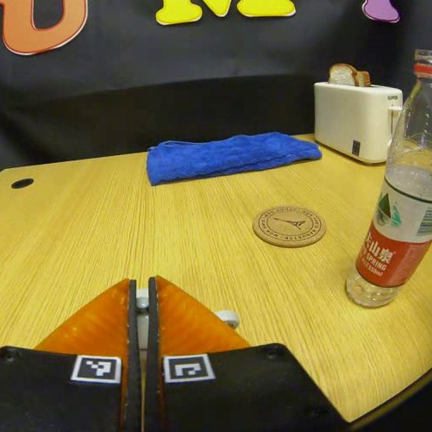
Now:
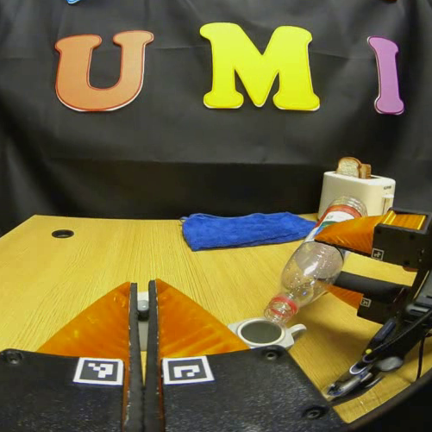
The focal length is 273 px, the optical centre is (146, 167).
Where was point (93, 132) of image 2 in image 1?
[45, 72]
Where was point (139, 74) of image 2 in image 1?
[83, 6]
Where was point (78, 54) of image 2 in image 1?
[20, 2]
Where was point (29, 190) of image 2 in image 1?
[1, 145]
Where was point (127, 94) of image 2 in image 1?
[73, 27]
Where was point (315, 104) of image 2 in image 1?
[289, 9]
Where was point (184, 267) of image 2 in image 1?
[141, 206]
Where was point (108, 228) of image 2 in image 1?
[69, 171]
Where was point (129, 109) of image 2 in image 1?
[77, 41]
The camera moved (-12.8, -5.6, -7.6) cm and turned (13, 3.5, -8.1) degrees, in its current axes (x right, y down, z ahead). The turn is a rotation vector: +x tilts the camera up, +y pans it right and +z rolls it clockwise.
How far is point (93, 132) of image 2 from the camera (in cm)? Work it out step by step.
Same point in image 1: (45, 72)
Lens distortion: too large to triangulate
Estimated depth ≈ 77.7 cm
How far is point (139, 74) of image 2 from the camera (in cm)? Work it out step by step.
Same point in image 1: (83, 6)
Lens distortion: too large to triangulate
Estimated depth ≈ 76.8 cm
